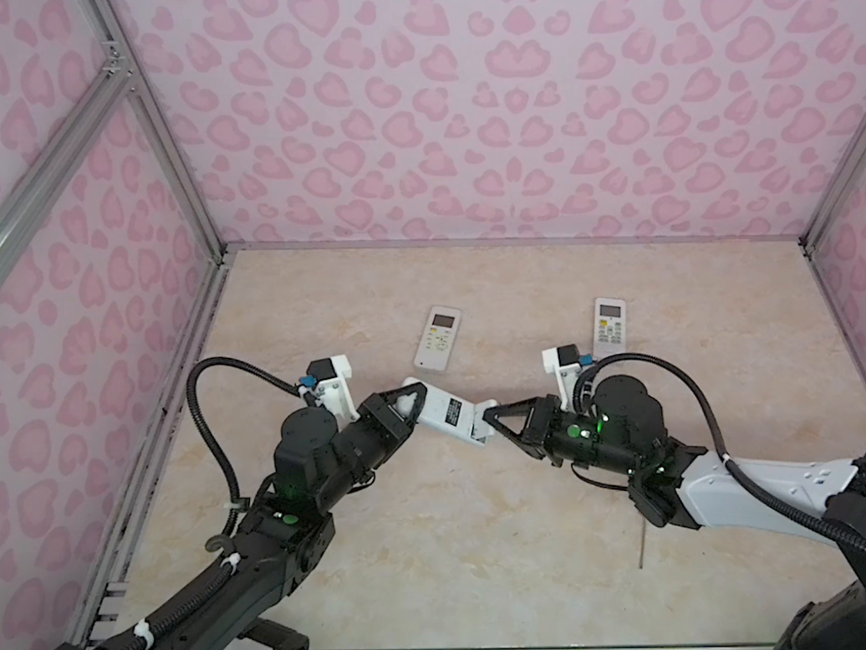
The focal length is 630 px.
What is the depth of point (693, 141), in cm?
110.5
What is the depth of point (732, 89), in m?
1.02
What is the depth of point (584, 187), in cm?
117.0
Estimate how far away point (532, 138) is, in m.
1.08
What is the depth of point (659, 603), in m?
0.82
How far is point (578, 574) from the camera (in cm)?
84.1
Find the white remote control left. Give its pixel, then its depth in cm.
(439, 336), 106.8 cm
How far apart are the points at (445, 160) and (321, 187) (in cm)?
23.7
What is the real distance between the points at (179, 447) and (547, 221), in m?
0.75
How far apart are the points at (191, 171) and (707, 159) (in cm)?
92.6
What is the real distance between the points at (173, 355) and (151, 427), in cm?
14.3
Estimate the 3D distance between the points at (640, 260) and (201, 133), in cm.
82.7
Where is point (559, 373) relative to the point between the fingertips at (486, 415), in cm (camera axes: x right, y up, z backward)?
9.2, 5.7, 2.1
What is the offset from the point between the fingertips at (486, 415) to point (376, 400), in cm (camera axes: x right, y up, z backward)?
-13.1, 3.2, 7.6
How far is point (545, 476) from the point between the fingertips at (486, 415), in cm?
18.4
